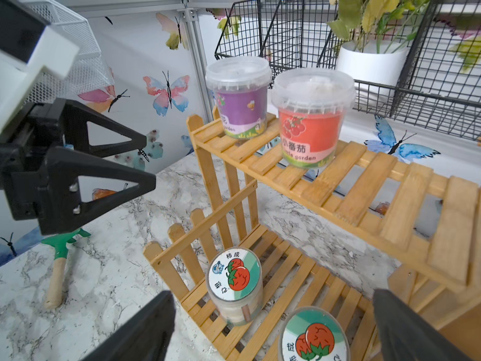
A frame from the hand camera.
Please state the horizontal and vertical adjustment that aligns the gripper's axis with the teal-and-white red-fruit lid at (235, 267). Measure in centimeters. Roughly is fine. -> You'd move 5 centimeters to the left and 16 centimeters down.
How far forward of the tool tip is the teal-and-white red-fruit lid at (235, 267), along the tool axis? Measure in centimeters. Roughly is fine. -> 17 centimeters.
